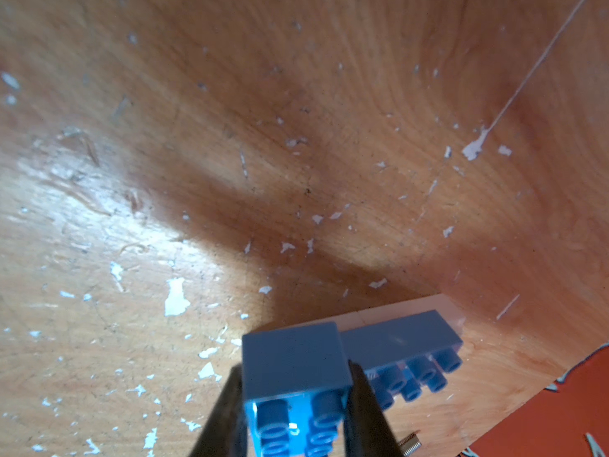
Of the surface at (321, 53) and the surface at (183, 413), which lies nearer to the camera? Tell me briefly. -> Going with the surface at (321, 53).
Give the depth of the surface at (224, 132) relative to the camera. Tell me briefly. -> Roughly 82 millimeters.
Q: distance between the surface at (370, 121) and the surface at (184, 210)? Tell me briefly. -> Estimated: 70 millimeters.
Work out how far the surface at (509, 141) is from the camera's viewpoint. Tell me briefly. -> I'd say 132 millimeters.
